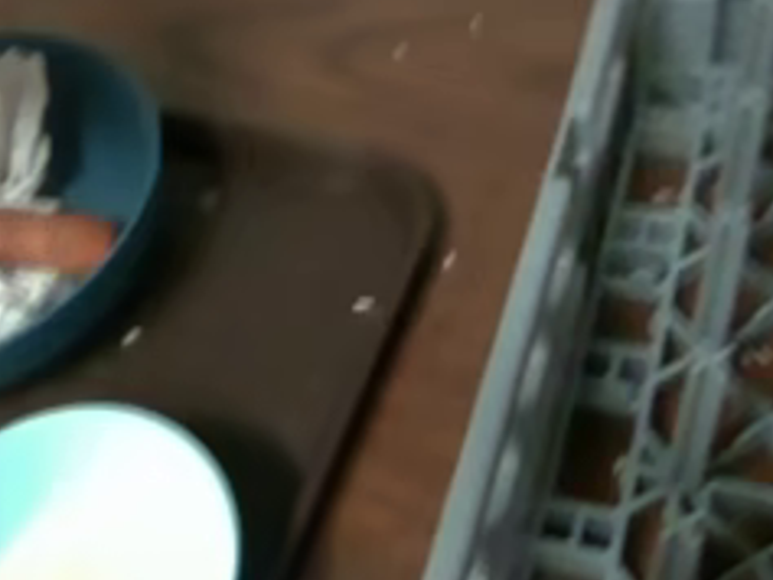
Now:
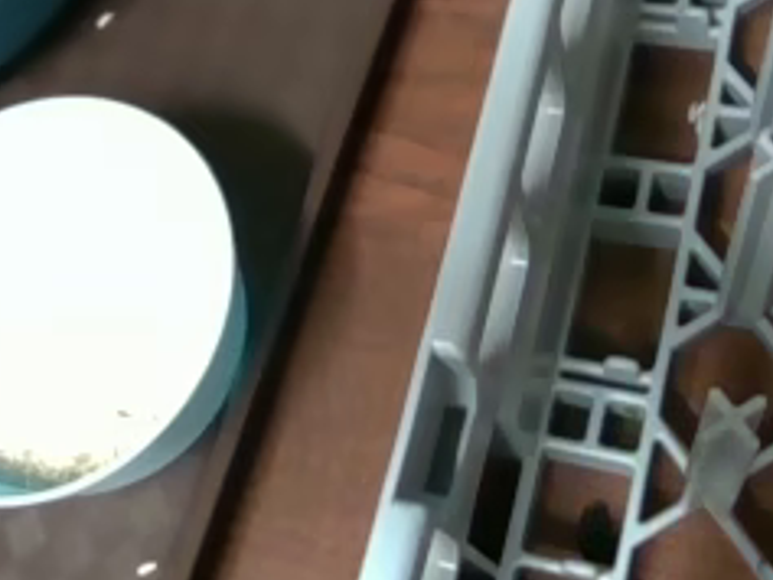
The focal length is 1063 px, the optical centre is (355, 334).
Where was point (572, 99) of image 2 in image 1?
[526, 450]
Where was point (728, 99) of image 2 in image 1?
[646, 457]
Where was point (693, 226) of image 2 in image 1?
[616, 561]
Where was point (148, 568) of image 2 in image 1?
out of view
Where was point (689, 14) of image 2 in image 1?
[617, 386]
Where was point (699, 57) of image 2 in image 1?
[624, 421]
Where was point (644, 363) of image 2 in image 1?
out of view
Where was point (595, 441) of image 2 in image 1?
out of view
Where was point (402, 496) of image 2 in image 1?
out of view
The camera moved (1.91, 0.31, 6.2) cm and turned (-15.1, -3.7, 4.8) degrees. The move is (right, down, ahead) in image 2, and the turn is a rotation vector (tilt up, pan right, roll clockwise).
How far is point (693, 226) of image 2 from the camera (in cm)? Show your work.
In image 1: (616, 561)
Lens distortion: small
With the camera's turn undone = (616, 561) rotated by (15.1, 3.7, -4.8) degrees = (691, 254)
Parallax in y = 254 - 226 = 28 px
Pixels from centre = 254 - 334 = -80 px
Depth = (focal length × move down - pixels from centre × move ahead) / parallax = (1063 × 0.31 - (-80) × 6.2) / 28 = (329.53 - (-496)) / 28 = 825.53 / 28 = 29.5 cm
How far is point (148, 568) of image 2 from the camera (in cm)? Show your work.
In image 1: out of view, so can't triangulate
Estimated depth ≈ 30.7 cm
